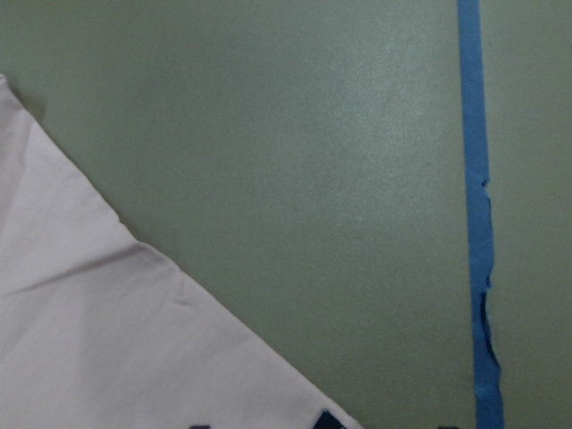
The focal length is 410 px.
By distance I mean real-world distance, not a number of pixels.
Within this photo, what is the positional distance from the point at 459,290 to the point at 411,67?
3.96 inches

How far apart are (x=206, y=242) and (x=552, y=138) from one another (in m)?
0.153

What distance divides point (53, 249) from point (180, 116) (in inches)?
3.09

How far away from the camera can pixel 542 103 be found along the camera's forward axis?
0.589ft

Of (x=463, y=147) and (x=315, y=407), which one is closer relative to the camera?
(x=315, y=407)

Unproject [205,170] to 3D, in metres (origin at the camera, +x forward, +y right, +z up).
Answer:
(0.179, -0.036, 0.019)

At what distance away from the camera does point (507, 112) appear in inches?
7.06

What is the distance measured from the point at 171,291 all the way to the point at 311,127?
0.300 ft

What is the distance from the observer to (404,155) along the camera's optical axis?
17.7cm

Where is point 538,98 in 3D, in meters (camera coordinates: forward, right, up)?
(0.180, 0.110, 0.050)

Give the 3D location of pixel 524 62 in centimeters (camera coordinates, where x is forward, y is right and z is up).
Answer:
(18.5, 10.7, 6.8)

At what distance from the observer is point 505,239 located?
0.542 feet

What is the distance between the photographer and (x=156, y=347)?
0.161m

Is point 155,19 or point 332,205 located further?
point 155,19

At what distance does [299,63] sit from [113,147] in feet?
0.303

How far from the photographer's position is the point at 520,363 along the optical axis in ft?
0.502

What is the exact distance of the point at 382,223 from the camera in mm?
169

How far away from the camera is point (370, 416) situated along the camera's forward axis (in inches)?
5.95

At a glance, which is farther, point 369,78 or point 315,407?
point 369,78

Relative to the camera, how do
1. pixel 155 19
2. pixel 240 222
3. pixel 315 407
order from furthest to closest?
pixel 155 19 > pixel 240 222 > pixel 315 407

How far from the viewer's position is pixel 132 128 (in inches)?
7.34

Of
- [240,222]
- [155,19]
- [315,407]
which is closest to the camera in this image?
[315,407]

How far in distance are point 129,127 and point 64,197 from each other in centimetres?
4.1
